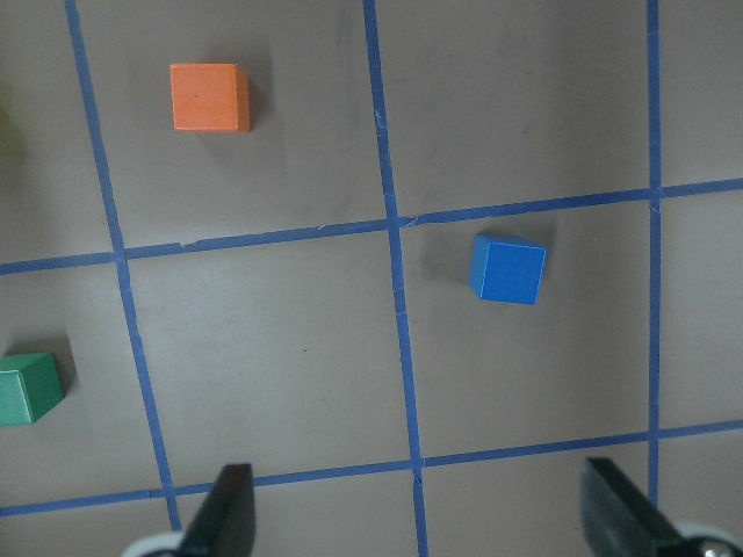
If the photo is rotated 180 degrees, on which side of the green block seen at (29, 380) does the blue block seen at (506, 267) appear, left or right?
left
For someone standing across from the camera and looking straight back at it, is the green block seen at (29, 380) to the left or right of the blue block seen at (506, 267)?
right
